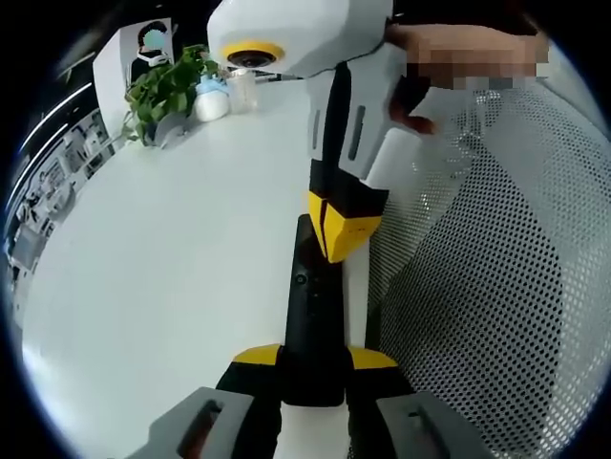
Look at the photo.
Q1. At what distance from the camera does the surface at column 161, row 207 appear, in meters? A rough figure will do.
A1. ~0.23m.

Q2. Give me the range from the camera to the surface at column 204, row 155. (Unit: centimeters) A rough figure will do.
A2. ~31cm.

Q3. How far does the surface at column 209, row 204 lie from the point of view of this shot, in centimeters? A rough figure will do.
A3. ~22cm.

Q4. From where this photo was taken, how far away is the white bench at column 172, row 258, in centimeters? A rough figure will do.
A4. ~18cm.

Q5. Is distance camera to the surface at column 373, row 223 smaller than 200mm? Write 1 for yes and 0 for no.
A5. 1

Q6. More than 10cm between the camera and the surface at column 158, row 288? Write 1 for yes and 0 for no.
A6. 1

